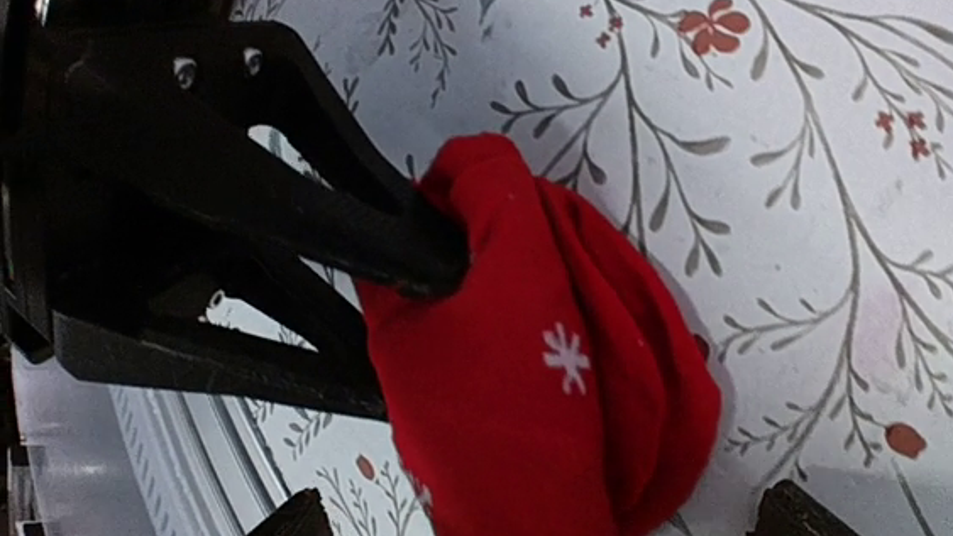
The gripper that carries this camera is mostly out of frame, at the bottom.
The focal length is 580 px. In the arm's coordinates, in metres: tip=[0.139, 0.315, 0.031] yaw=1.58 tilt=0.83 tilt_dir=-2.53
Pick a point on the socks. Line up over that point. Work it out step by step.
Socks: pixel (552, 384)
Spot straight below the gripper: (545, 522)
Offset right in the picture: about 0.007 m
Offset up in the picture: about 0.026 m
Picture right, in the arm's axes = (cos(yaw), sin(yaw)) = (cos(1.58), sin(1.58)) = (-0.009, 1.000)
Picture up, in the arm's axes = (-sin(yaw), cos(yaw)) = (-1.000, -0.009)
Move = offset right * picture right + offset up * picture up = 0.007 * (-0.009, 1.000) + 0.026 * (-1.000, -0.009) = (-0.026, 0.007) m
Goal = tip + move = (0.139, 0.315) + (-0.026, 0.007) = (0.113, 0.322) m
Length of the move = sqrt((-0.026)^2 + 0.007^2) = 0.027 m
Lined up already (within 0.02 m)? 0.027 >= 0.02, so no
